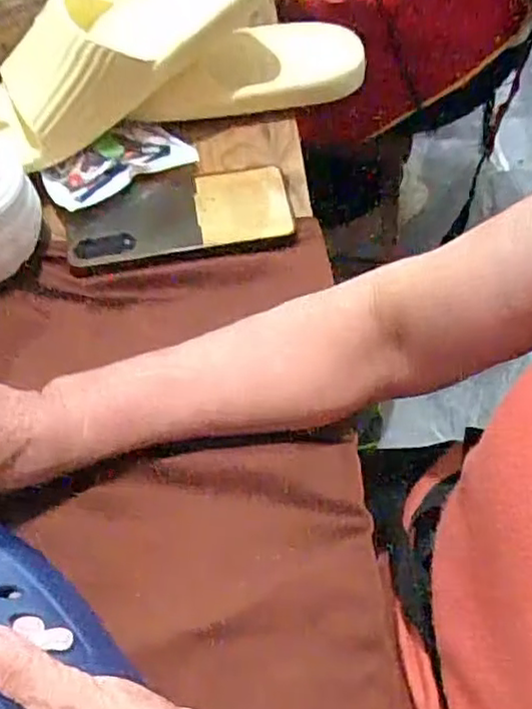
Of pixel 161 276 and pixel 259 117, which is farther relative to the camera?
pixel 259 117

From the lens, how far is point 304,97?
543 mm

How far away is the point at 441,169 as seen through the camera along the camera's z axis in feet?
4.828

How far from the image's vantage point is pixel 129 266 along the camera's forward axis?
1.520 ft

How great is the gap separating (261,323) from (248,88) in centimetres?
22.7

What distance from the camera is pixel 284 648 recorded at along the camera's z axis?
0.346m

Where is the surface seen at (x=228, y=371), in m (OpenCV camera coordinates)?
(-0.021, 0.010, 0.378)

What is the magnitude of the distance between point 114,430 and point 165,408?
0.103 feet

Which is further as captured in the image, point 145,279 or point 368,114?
point 368,114

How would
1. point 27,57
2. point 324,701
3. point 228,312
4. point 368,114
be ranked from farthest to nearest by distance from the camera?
1. point 368,114
2. point 27,57
3. point 228,312
4. point 324,701

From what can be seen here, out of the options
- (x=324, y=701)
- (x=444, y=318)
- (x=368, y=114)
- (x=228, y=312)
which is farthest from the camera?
(x=368, y=114)

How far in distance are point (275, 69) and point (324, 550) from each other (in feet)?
1.276

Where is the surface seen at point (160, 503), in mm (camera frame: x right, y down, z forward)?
(-62, 88, 385)

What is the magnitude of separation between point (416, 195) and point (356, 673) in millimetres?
840

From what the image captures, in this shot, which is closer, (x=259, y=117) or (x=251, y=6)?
(x=251, y=6)

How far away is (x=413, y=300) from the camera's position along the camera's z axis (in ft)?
1.222

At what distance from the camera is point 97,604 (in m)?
0.355

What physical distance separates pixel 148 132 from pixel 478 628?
0.415m

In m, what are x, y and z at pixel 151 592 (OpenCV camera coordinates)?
(-0.063, 0.132, 0.360)

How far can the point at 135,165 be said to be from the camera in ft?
1.633

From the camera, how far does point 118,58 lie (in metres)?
0.442

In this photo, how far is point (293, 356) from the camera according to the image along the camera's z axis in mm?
379
